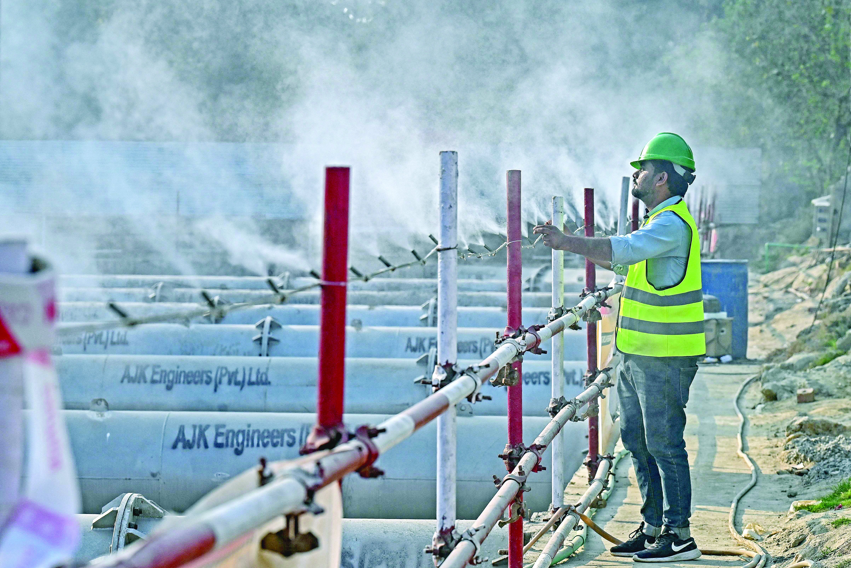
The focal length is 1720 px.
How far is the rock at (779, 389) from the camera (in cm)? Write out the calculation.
Edges: (760, 391), (802, 383)
True size ≈ 45.0 cm
Size in the image = √((802 − 760)² + (391 − 383)²) = 43 px
Distance from the camera = focal length × true size ÷ size in the image = 1720 × 45.0 ÷ 43 = 1800.0 cm
